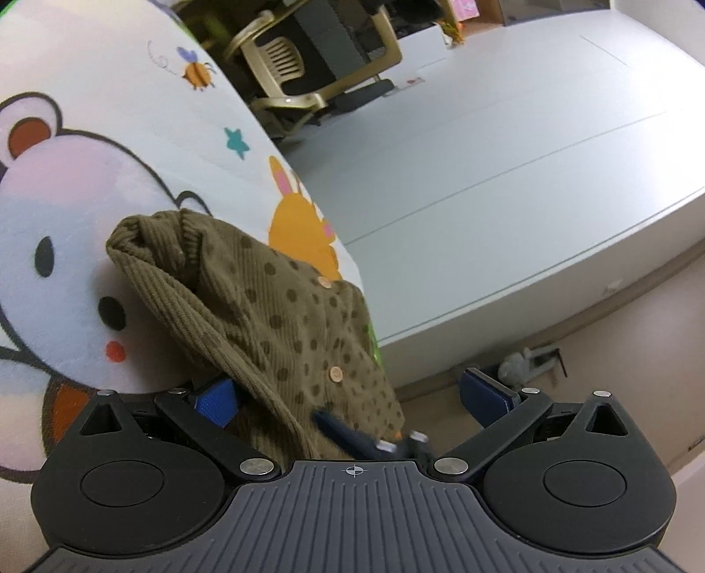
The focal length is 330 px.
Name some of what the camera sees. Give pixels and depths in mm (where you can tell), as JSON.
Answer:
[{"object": "cardigan", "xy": [282, 317]}, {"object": "cartoon mat", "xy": [110, 145], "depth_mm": 171}]

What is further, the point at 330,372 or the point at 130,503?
the point at 330,372

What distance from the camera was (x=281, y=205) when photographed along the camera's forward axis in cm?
42.0

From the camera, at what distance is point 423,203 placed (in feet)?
3.570

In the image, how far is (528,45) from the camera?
120.2cm

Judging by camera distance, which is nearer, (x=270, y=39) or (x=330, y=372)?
(x=330, y=372)

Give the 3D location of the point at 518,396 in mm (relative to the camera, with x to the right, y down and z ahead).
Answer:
(53, 34, 94)

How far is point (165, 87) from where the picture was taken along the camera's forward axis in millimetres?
247

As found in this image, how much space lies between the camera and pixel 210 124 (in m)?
0.314

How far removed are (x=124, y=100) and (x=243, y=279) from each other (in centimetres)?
19.6

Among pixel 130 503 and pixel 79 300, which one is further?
pixel 79 300

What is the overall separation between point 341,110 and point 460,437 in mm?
1356

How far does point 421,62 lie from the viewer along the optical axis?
1398 mm

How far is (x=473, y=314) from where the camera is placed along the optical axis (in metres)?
0.899

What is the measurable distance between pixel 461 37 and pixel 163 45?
1817mm

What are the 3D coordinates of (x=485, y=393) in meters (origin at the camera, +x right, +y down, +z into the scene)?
(0.047, 0.037, 0.110)

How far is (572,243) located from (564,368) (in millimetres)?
649

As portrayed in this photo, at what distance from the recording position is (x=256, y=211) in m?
0.355
